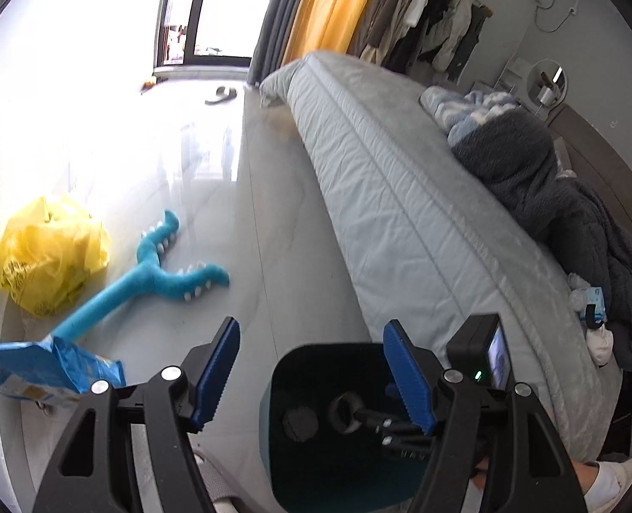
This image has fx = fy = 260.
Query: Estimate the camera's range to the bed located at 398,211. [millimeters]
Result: 382mm or so.
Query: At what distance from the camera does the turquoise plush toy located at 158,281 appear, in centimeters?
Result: Depth: 51.5cm.
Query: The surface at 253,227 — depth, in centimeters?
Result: The camera is 74.7cm from the surface at 253,227.
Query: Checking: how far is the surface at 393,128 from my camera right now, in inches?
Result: Close to 16.8in.
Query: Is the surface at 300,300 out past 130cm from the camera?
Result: no
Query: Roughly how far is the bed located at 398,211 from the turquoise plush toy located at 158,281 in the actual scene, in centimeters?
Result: About 51.3cm.
